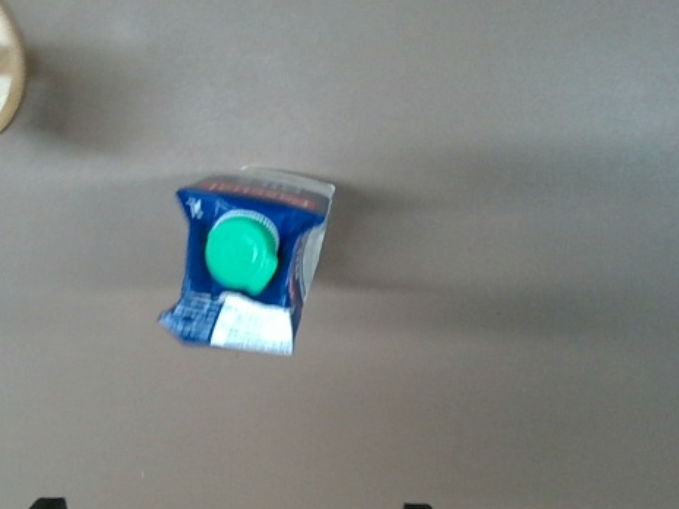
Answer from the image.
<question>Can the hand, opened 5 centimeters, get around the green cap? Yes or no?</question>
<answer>Yes.</answer>
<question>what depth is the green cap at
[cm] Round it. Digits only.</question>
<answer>25</answer>
